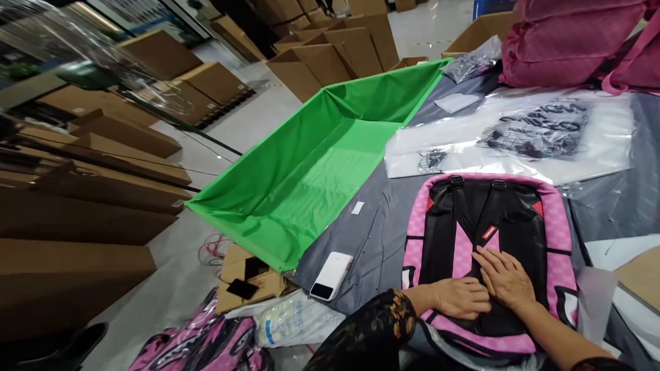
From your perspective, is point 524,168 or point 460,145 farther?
point 460,145

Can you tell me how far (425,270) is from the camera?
389 millimetres

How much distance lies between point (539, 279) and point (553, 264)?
0.176ft

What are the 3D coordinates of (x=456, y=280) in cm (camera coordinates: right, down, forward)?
(26.4, 28.3, 33.5)

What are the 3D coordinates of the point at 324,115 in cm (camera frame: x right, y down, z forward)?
(-3.6, -96.7, 212.0)

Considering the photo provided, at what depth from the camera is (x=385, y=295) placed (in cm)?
29.2

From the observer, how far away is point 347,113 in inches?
84.60

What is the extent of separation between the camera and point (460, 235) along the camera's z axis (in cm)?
36.8

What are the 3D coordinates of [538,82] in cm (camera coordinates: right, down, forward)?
(78.6, -55.8, 49.9)

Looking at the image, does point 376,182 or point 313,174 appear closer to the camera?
point 376,182

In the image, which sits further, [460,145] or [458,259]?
[460,145]

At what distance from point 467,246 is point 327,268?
1.304ft

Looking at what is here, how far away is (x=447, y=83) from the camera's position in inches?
32.35

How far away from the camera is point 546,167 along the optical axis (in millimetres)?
368

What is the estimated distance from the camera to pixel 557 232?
235 millimetres

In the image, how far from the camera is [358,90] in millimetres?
1713

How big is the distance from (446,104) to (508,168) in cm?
52.2

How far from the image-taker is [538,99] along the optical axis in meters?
0.494

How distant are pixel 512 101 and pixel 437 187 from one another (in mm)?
661

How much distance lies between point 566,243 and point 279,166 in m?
2.059

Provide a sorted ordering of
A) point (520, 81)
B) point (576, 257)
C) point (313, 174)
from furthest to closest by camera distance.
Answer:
1. point (313, 174)
2. point (520, 81)
3. point (576, 257)

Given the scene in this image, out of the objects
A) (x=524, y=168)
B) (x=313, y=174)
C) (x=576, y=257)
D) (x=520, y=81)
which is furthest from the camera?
(x=313, y=174)

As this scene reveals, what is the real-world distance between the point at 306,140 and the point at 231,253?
4.543ft
